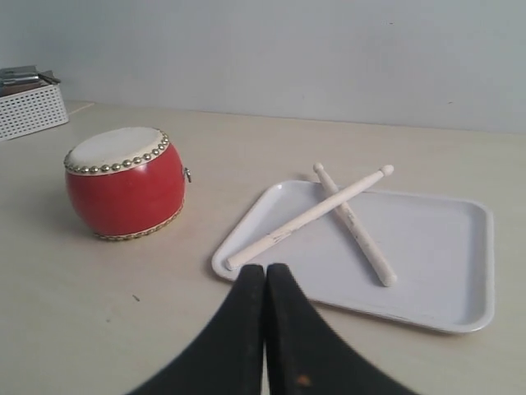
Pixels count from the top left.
In this photo, the way the drum must go, left or right, to reach the tray at (436,239) is right.
The drum, when compared with the white basket at (35,110) in the photo, sits on the right.
the white basket at (35,110) is the destination; in depth from the camera, the drum goes farther
Vertical direction in the photo, the tray at (436,239) to the white basket at (35,110): up.
Toward the tray at (436,239), the drum must move in the image in this vertical direction: down.
